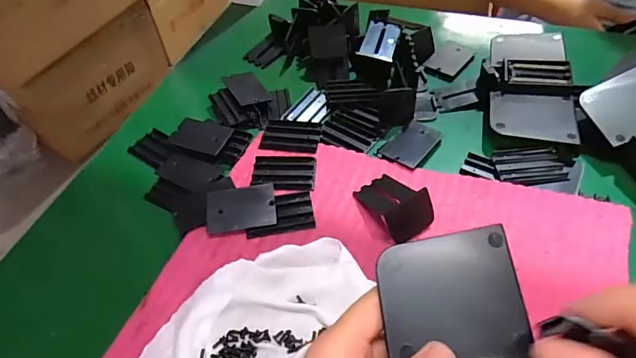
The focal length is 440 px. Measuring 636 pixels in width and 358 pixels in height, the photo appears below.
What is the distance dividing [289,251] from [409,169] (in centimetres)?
12.9

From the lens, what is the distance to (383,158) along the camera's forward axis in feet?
1.294

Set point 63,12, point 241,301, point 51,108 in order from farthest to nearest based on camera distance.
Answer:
1. point 51,108
2. point 63,12
3. point 241,301

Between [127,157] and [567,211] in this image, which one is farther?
[127,157]

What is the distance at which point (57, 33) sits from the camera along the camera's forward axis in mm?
1103

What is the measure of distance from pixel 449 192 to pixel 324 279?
0.129 metres

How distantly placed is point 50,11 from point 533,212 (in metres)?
1.140

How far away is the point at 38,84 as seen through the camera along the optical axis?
45.95 inches

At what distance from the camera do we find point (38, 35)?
1.040 metres

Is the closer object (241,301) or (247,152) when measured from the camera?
(241,301)

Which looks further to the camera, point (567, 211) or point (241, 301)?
point (567, 211)

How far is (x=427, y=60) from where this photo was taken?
18.89 inches

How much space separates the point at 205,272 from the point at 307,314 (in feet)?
0.282

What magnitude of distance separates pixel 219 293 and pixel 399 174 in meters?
0.174

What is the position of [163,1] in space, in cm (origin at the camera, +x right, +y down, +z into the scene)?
(-53.2, -60.9, 152.4)

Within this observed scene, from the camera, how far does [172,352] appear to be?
290mm

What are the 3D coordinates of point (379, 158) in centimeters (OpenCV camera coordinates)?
(5.5, -1.8, 39.6)

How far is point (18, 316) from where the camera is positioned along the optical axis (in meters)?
0.323

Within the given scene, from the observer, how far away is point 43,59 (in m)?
1.109

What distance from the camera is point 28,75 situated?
1104mm

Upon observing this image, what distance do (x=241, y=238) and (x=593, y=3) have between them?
1.931ft

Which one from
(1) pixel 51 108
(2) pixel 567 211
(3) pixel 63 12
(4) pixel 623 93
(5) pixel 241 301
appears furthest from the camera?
(1) pixel 51 108

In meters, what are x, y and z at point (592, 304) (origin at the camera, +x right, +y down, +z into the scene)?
(0.099, 0.046, 0.161)
